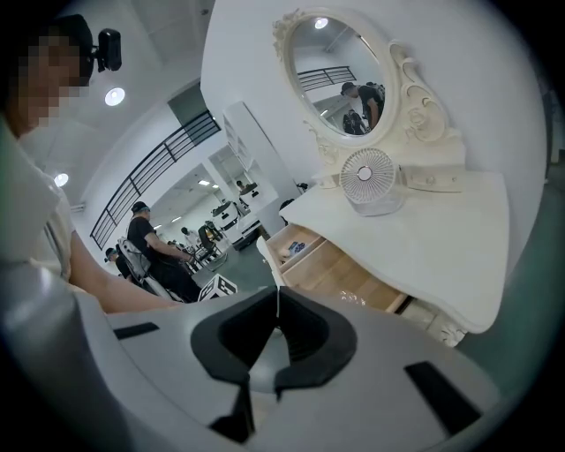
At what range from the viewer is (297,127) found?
2.650ft

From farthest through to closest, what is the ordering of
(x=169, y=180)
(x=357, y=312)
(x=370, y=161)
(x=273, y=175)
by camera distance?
1. (x=169, y=180)
2. (x=273, y=175)
3. (x=370, y=161)
4. (x=357, y=312)

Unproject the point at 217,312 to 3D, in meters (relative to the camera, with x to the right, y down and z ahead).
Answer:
(-0.037, 0.051, 0.064)

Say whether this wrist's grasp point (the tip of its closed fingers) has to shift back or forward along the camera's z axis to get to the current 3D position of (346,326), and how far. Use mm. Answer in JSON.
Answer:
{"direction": "back", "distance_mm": 54}

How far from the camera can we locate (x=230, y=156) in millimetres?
3612

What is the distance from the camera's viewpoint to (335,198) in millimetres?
593

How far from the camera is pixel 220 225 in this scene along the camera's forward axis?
296.4 centimetres

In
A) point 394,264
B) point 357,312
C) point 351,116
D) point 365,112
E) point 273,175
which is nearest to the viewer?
point 357,312

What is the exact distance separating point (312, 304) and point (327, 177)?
716mm

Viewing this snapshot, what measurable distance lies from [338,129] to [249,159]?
4.305 feet

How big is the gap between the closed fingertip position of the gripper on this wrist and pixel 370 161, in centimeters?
35.3

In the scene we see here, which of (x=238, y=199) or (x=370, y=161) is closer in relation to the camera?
(x=370, y=161)

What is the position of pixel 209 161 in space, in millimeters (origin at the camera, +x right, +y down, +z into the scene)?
(-2150, -1867, 3494)

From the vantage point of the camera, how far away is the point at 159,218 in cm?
369.8

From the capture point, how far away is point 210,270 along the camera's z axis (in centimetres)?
315.1

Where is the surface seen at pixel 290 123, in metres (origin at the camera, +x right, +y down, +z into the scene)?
(0.061, -0.743, 0.849)

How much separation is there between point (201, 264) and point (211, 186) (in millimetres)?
2430

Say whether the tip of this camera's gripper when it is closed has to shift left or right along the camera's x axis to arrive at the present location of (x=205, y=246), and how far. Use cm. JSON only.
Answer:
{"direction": "left", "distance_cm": 206.1}

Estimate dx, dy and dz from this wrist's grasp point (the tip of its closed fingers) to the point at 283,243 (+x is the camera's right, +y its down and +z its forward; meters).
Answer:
(0.019, 0.063, 0.678)

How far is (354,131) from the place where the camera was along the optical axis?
1.657 ft

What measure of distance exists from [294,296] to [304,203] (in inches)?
28.85

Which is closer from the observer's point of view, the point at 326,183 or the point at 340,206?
the point at 340,206

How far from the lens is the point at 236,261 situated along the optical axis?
2.734 m

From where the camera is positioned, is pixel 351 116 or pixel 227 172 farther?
pixel 227 172

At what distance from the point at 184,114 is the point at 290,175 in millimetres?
4656

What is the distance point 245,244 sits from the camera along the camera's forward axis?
10.089 feet

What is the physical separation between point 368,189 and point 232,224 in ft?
9.987
